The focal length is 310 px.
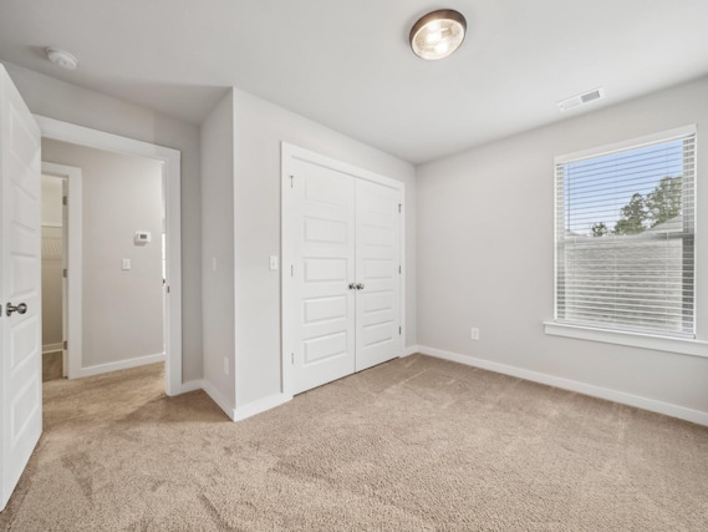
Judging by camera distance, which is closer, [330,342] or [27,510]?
[27,510]

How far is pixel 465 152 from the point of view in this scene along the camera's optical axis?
3.52 metres

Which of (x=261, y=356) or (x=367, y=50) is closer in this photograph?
(x=367, y=50)

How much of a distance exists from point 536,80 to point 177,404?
3.76 metres

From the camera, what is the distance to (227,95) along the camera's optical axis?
94.9 inches

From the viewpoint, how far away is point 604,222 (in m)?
2.62

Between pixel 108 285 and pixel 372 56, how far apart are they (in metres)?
3.52

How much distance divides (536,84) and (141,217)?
4.16m

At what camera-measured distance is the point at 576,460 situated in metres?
1.78

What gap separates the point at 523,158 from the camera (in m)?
3.05

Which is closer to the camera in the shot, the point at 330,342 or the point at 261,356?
the point at 261,356

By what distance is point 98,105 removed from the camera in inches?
94.7

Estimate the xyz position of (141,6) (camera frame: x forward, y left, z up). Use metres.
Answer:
(1.61, 1.10, 1.34)

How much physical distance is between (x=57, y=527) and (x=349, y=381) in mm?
2066

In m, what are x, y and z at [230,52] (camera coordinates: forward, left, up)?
(1.97, 0.78, 1.35)

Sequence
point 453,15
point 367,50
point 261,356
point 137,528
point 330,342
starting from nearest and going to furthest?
point 137,528 → point 453,15 → point 367,50 → point 261,356 → point 330,342

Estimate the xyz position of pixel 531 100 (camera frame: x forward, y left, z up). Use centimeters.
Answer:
(247, -145, 134)

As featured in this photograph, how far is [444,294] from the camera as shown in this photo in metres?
3.74

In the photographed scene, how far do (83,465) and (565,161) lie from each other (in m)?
4.20

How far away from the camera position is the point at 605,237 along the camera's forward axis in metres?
2.61

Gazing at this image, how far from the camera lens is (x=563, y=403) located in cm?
251

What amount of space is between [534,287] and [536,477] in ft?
6.00

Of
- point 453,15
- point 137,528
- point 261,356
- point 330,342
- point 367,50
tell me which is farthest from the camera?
point 330,342
